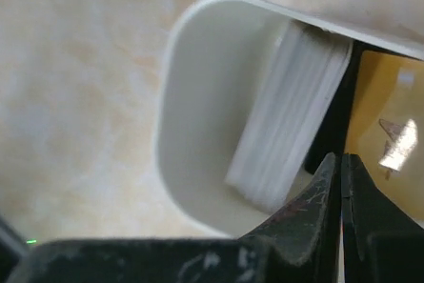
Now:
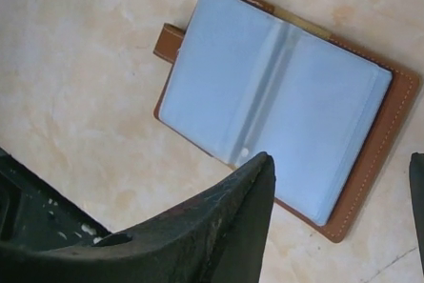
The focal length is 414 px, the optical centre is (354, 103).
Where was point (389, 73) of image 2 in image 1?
out of view
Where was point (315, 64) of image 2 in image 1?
out of view
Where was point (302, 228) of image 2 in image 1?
out of view
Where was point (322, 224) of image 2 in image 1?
out of view
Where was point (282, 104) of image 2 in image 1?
out of view
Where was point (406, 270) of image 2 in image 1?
out of view
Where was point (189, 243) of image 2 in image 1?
on the gripper
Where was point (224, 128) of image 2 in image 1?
out of view
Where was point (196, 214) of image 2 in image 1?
on the gripper
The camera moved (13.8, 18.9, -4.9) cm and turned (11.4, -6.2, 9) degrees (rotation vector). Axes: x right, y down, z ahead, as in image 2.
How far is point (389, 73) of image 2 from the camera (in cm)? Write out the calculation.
In image 1: out of view, so can't triangulate
Depth ≈ 21.5 cm
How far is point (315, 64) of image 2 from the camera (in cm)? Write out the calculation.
In image 1: out of view, so can't triangulate
Depth ≈ 23.3 cm
